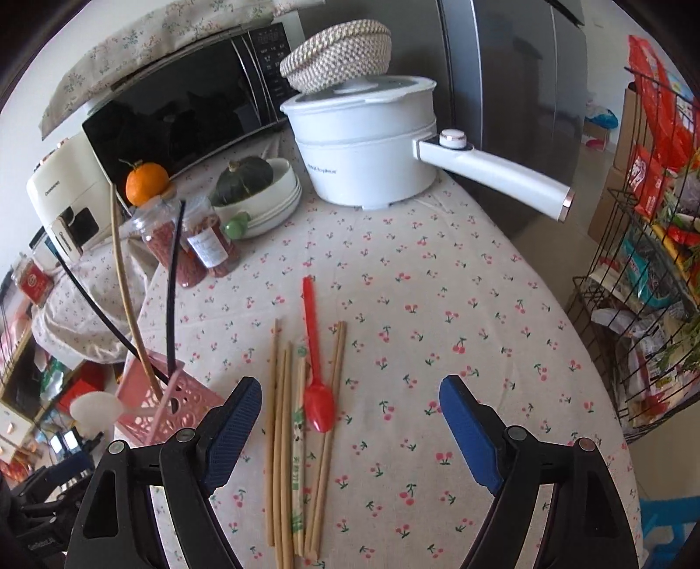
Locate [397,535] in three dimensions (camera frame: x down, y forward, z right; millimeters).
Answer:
(176, 151, 35)

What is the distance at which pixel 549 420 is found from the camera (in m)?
0.174

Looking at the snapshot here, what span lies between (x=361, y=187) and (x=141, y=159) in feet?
1.445

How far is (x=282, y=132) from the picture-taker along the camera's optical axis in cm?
52.3

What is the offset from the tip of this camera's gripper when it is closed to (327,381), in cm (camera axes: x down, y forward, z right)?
(3.3, 11.7, -2.4)

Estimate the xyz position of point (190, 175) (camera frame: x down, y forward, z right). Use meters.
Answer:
(-0.287, 0.457, -0.351)

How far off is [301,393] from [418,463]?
122mm

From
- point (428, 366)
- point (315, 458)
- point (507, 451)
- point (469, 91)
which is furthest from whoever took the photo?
point (469, 91)

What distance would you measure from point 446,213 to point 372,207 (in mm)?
111

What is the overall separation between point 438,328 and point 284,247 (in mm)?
244

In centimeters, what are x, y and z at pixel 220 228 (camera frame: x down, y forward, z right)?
(-10.8, 32.7, -17.9)

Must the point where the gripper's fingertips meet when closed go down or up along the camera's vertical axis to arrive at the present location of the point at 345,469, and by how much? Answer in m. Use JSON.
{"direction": "down", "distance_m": 0.096}

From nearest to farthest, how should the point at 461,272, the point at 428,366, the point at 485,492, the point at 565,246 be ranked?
the point at 485,492, the point at 428,366, the point at 461,272, the point at 565,246

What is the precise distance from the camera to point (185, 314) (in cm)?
33.6

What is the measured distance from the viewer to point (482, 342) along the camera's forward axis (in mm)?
238

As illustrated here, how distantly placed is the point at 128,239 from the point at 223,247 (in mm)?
332

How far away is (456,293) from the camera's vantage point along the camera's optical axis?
0.278 metres

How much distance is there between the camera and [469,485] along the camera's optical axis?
0.164 meters

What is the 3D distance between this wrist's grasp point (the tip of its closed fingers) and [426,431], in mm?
115

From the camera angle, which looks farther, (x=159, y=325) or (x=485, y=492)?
(x=159, y=325)

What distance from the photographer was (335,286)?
12.46 inches

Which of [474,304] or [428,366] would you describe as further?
[474,304]

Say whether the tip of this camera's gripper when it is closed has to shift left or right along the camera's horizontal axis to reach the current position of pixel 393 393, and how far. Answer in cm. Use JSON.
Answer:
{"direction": "right", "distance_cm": 3.5}

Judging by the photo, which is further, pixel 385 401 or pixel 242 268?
pixel 242 268

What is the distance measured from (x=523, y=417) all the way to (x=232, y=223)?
39.5 cm

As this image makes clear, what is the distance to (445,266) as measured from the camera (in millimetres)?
303

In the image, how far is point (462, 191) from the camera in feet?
1.268
